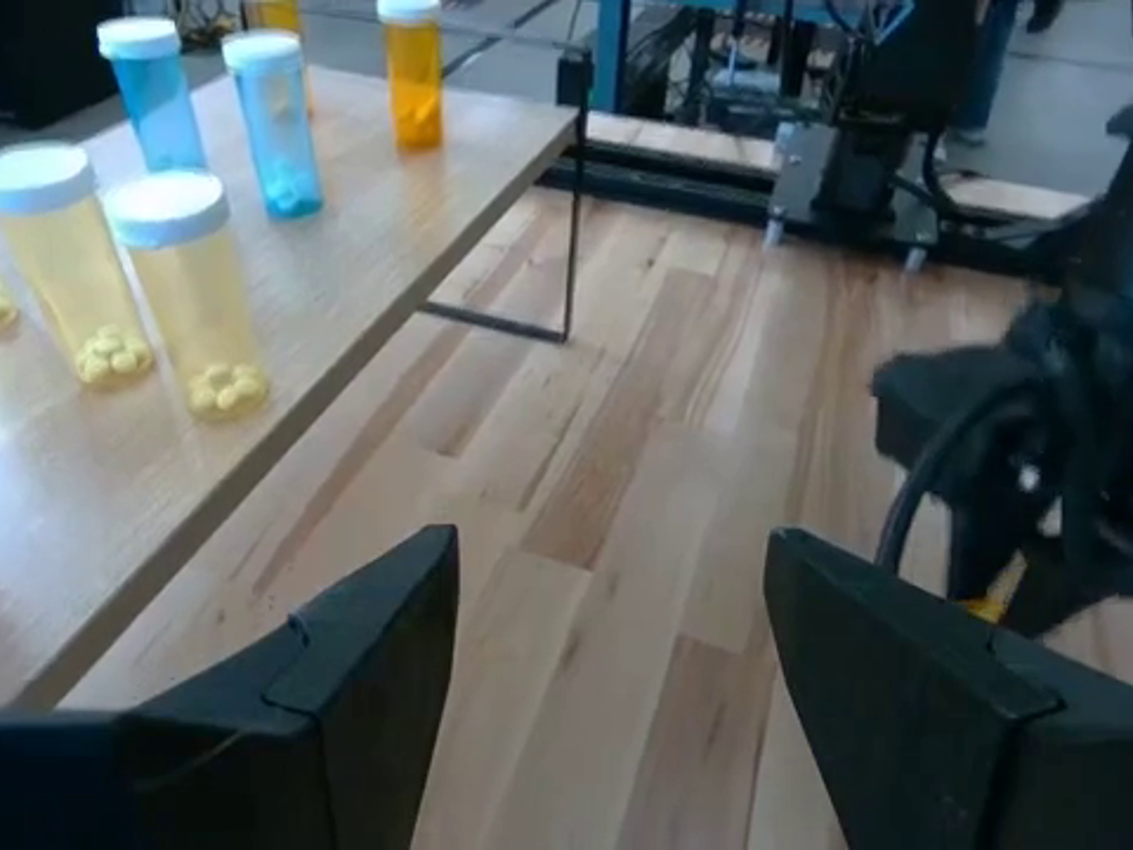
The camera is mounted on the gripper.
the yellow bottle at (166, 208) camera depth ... 17.6 centimeters
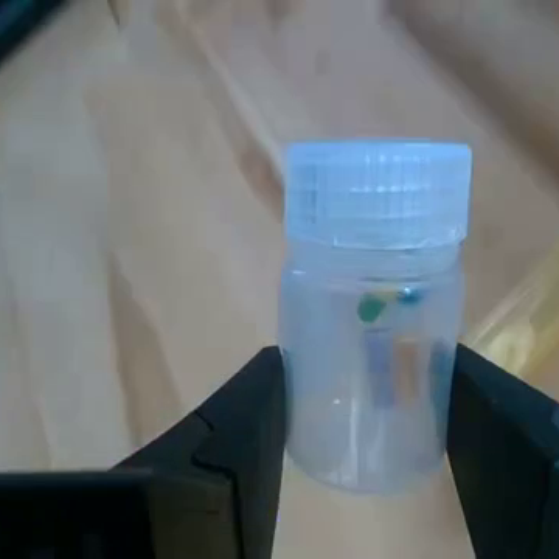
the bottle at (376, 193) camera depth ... 8.0 centimeters
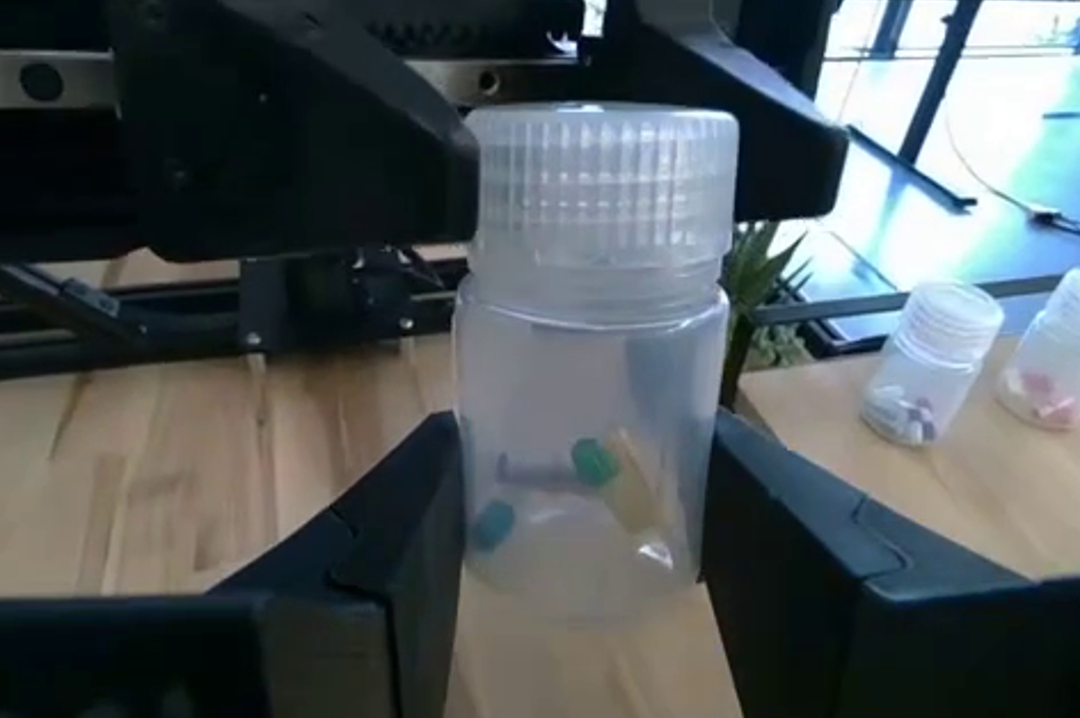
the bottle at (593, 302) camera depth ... 8.4 centimeters
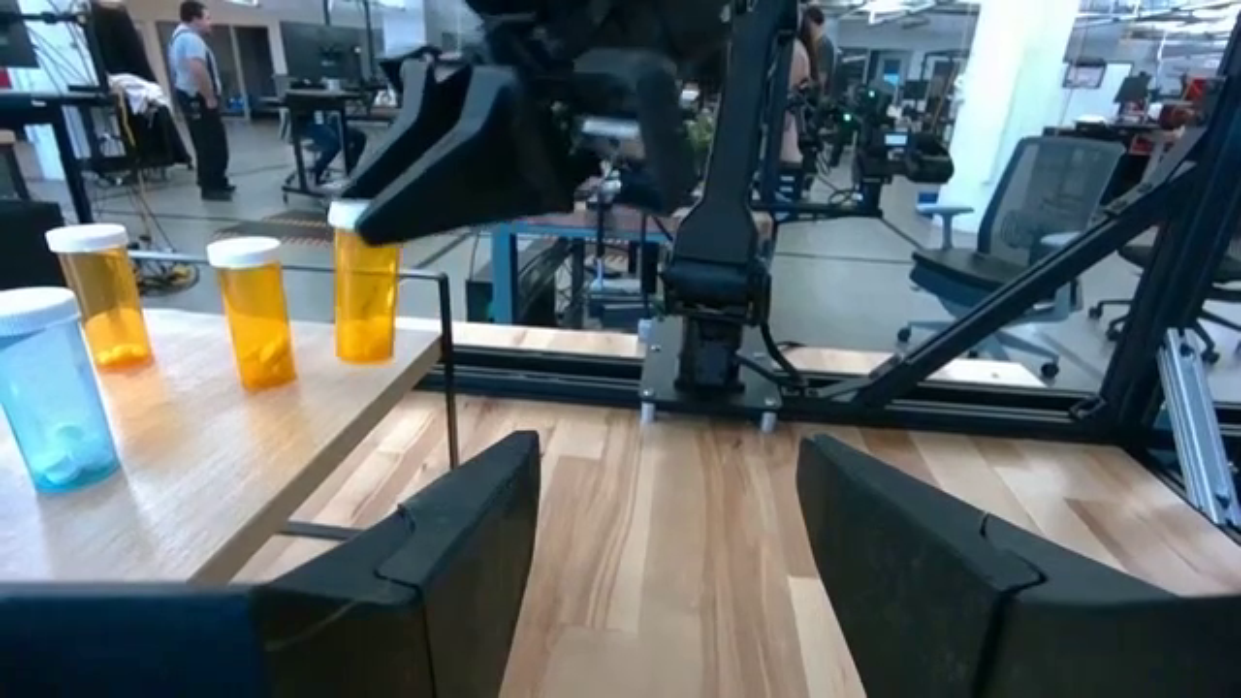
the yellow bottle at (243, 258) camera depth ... 25.7 centimeters
